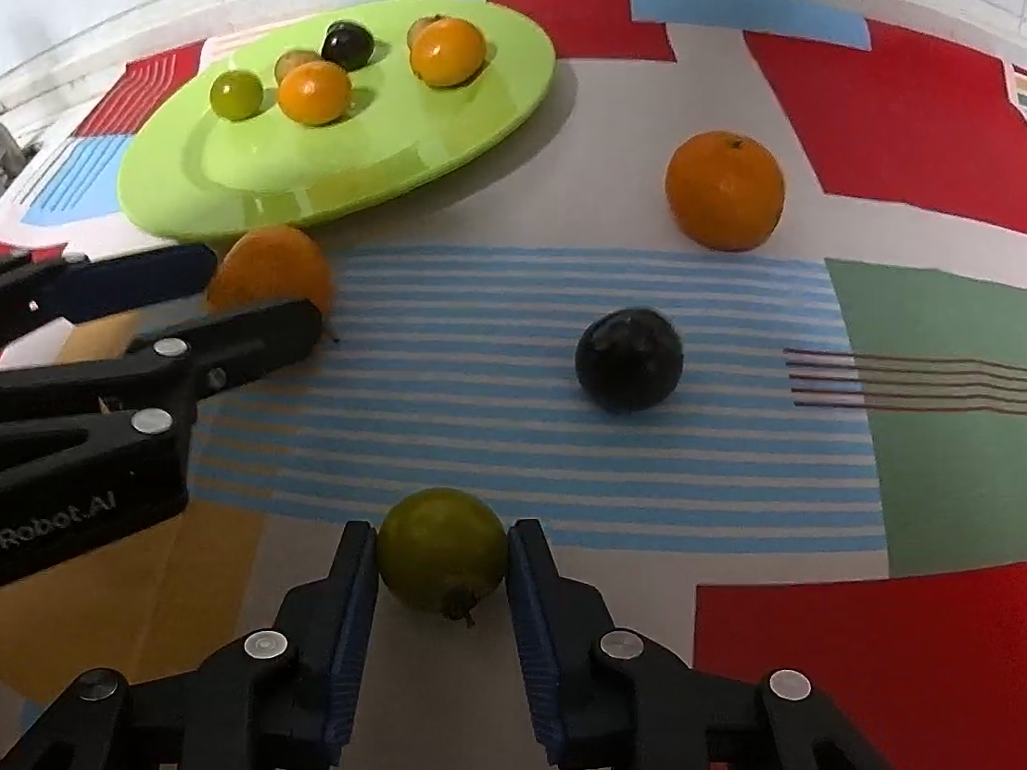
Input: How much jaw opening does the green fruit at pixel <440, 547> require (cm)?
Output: 2.7 cm
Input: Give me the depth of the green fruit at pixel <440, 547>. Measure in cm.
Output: 11.1 cm
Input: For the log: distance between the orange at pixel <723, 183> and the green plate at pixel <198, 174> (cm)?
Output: 22.3 cm
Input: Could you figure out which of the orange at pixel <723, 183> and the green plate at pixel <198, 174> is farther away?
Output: The green plate
